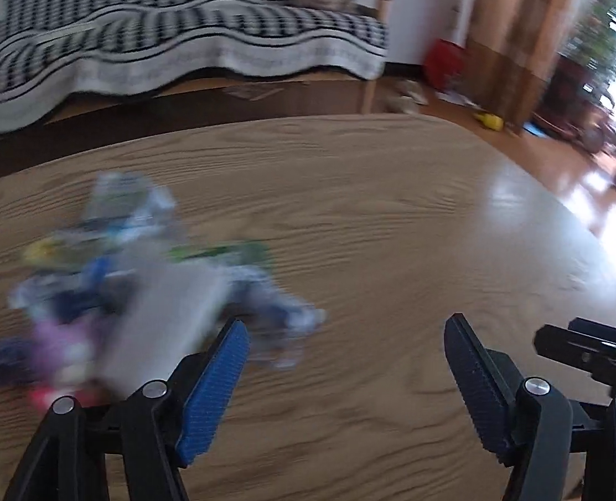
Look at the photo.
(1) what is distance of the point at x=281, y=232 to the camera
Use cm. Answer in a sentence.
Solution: It's about 30.7 cm away.
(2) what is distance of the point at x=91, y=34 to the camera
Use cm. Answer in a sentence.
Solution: It's about 72.3 cm away.
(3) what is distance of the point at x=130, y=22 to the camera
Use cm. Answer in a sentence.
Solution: It's about 76.9 cm away.
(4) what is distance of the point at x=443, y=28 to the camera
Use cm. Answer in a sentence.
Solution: It's about 189.8 cm away.
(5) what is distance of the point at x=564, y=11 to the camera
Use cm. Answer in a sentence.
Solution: It's about 113.0 cm away.
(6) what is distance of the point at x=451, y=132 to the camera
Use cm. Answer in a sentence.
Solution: It's about 50.9 cm away.
